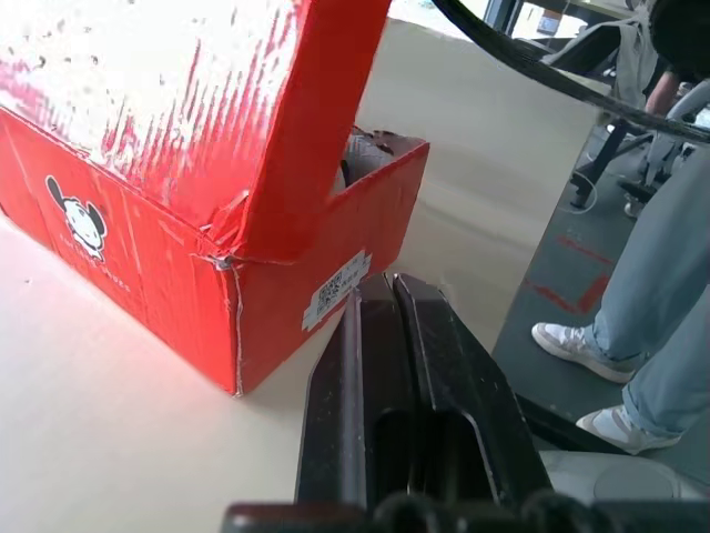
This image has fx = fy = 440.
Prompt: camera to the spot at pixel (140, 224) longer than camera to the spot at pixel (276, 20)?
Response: yes

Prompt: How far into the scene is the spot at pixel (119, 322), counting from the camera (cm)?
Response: 19.4 cm

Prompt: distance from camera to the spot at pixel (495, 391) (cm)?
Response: 6.3 cm

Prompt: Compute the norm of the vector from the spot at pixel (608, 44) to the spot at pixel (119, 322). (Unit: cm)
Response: 113.7 cm

